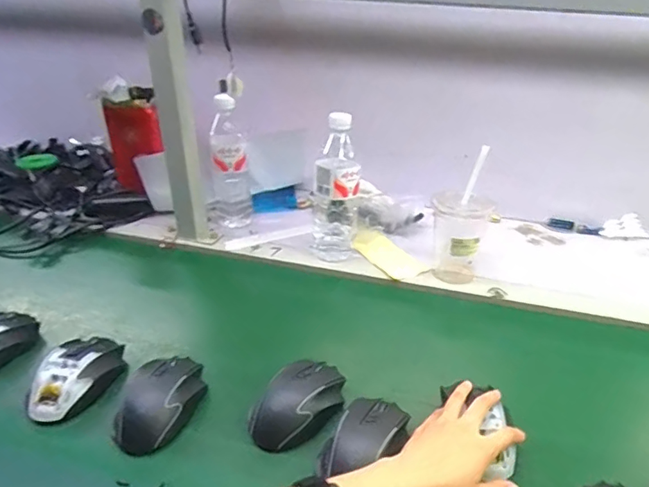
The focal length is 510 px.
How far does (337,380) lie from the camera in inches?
22.27

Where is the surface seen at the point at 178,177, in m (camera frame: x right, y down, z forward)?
(-0.236, -0.108, 0.854)

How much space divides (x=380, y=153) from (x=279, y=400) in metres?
0.647

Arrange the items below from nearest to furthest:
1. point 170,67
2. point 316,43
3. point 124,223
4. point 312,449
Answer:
1. point 312,449
2. point 170,67
3. point 316,43
4. point 124,223

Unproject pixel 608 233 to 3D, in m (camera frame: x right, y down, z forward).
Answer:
(0.515, -0.018, 0.888)

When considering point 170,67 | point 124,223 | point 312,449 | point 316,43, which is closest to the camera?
point 312,449

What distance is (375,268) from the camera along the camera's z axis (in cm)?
81.9

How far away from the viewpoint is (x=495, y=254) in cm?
83.0

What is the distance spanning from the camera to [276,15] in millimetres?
742

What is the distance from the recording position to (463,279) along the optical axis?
760 mm

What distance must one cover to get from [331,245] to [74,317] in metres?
0.373

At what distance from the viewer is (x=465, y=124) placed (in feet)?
3.219

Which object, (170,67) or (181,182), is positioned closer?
(170,67)

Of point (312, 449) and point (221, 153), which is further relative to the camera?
point (221, 153)

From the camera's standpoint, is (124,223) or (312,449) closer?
(312,449)

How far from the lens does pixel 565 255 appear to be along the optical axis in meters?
0.845

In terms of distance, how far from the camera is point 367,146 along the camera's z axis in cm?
103.4

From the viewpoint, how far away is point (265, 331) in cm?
76.3

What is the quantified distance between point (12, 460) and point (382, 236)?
1.945 ft

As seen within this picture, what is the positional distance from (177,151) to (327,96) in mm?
291

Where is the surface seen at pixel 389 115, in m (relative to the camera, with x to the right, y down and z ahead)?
(0.128, -0.250, 0.995)

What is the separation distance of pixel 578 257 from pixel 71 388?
30.06 inches

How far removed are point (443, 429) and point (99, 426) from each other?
34.7cm
